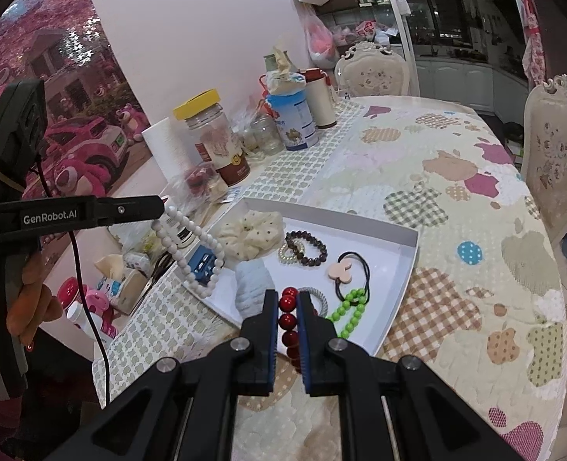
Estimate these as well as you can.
Query: Give the depth of the pink mouse-shaped charm located at (343, 272) relative to the camera. Round it.
Result: Roughly 30 cm.
Query: How far into the scene is the patchwork-covered desk located at (450, 211), counting from the camera? Round it.
Result: Its depth is about 32 cm.
Query: depth of the pale blue scrunchie located at (253, 285)
Round it.
Result: Roughly 29 cm.
Query: When you look at this photo, can you tell me which of the two, pixel (182, 203) or the white tray located at (405, 281), is positioned farther away from the camera that took it?
Result: Pixel (182, 203) is deeper.
Query: Give me the range from the camera to pixel (338, 332). Round it.
Result: Around 25 cm.
Query: So how far is the patchwork-covered desk located at (450, 211) from pixel (148, 62)? Round it.
Result: About 78 cm apart.
Query: Please report the distance between the lens and pixel (387, 144). Round it.
Result: About 52 cm from the camera.
Query: Please compare pixel (262, 184) and pixel (377, 370) and say which is nearer to the camera.
Result: Looks like pixel (377, 370).
